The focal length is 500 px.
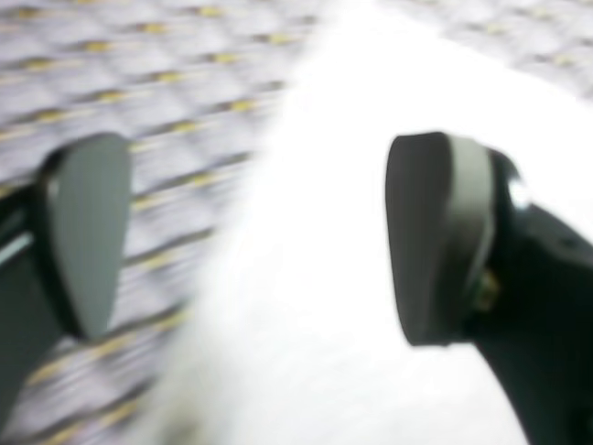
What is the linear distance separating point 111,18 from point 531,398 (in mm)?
239

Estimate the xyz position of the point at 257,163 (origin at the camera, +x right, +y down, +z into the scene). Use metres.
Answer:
(-0.019, -0.028, 0.232)

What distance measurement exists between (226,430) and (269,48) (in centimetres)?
17.8

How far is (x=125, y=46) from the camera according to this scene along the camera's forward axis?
9.22 inches

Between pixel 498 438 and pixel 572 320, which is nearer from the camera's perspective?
pixel 572 320

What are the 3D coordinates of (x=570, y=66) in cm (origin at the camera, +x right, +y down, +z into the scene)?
(14.0, -8.1, 26.1)

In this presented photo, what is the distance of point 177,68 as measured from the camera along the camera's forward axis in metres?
0.235

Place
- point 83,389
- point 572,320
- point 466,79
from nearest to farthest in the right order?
point 572,320 < point 83,389 < point 466,79

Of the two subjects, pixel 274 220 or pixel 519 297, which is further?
pixel 274 220

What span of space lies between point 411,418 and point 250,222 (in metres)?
0.111

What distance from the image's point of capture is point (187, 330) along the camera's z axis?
216 millimetres

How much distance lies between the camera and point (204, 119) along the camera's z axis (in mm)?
232

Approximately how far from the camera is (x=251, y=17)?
0.801 ft

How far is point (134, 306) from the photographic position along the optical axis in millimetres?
214

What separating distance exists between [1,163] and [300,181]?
0.138m

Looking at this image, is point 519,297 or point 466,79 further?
point 466,79

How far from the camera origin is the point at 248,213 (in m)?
0.228

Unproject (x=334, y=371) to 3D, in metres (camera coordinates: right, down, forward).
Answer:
(0.016, 0.065, 0.223)

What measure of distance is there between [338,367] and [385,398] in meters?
0.025

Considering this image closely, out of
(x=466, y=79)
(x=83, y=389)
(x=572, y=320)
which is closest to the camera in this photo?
(x=572, y=320)

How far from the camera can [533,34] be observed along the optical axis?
26.1 cm

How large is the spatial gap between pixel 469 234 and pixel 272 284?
0.151 meters

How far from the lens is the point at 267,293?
224mm
